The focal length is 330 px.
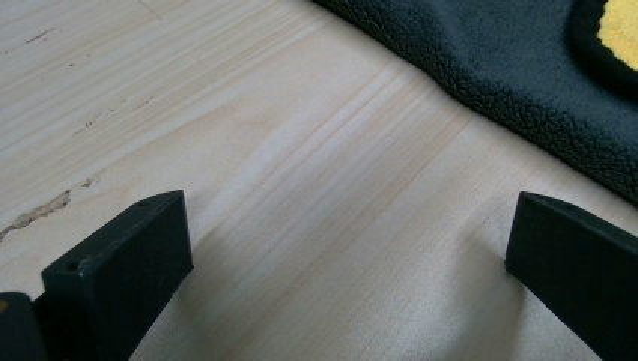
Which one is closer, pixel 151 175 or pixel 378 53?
pixel 151 175

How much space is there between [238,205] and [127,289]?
46mm

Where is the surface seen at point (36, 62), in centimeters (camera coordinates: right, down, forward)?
(-11.7, -4.9, 13.4)

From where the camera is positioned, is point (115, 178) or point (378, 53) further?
point (378, 53)

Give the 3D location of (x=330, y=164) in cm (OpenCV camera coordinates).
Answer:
(0.4, -0.5, 11.1)

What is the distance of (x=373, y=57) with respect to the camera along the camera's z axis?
0.134m

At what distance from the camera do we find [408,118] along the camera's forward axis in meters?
0.120

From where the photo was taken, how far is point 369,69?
0.430ft

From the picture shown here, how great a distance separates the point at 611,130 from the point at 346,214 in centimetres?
9.0

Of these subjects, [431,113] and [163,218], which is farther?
[431,113]

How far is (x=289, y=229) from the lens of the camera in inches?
3.99

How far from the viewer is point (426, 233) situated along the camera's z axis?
0.329 ft

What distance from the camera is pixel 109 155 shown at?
113 mm

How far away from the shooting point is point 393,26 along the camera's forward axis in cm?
13.0

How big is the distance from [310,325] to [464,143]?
8.0 cm

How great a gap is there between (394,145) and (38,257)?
118 millimetres

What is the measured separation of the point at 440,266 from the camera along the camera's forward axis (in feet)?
0.314

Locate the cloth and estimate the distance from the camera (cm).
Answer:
(527, 68), 12.1 cm
